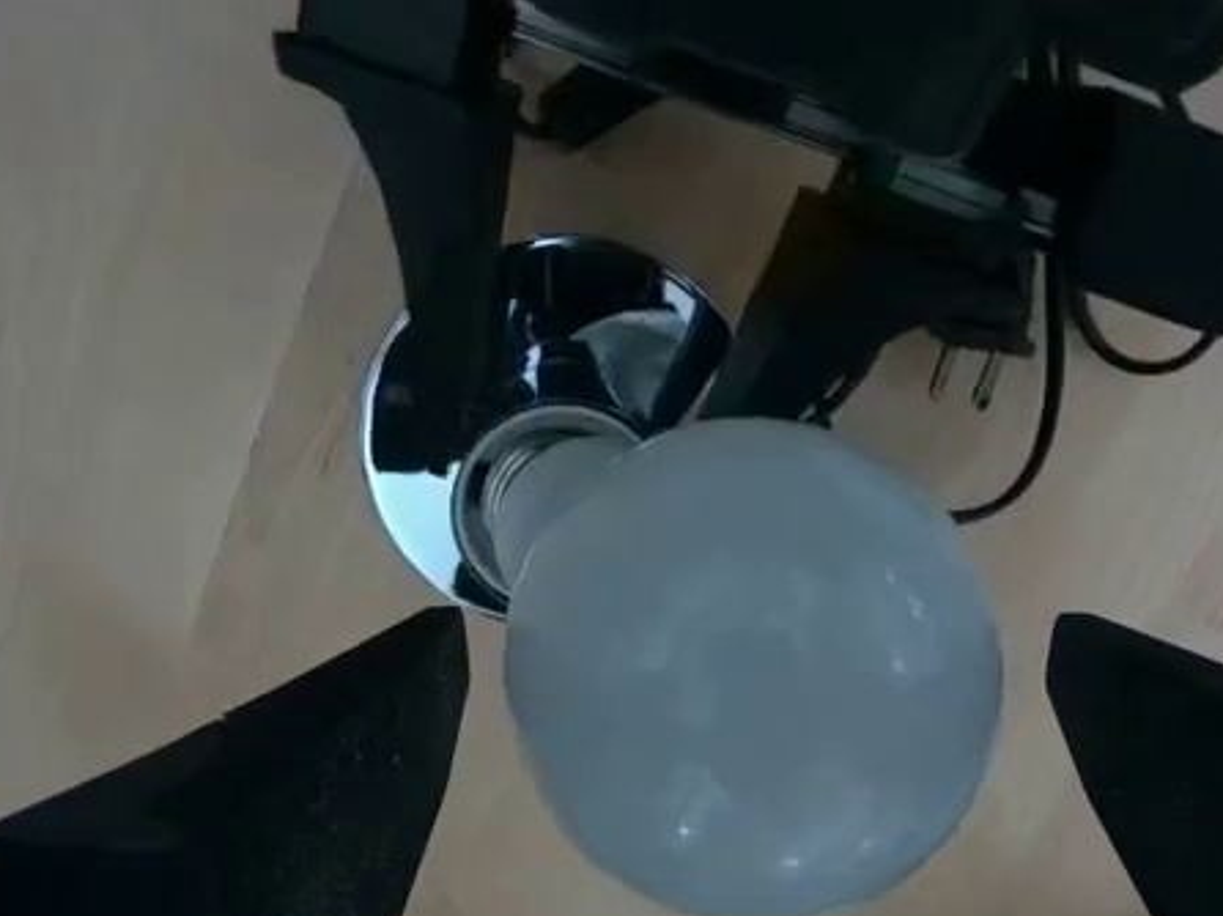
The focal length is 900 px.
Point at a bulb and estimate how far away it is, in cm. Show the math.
Pixel: (755, 651)
Edge pixels: (688, 429), (818, 908)
Size in pixels = √((818 - 688)² + (908 - 429)²) = 496 px
Actual size ≈ 5.2 cm
Distance = focal length · actual size / size in pixels = 900 · 5.2 / 496 = 9.4 cm
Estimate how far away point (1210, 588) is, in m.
0.273
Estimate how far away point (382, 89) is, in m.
0.115
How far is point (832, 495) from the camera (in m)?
0.093
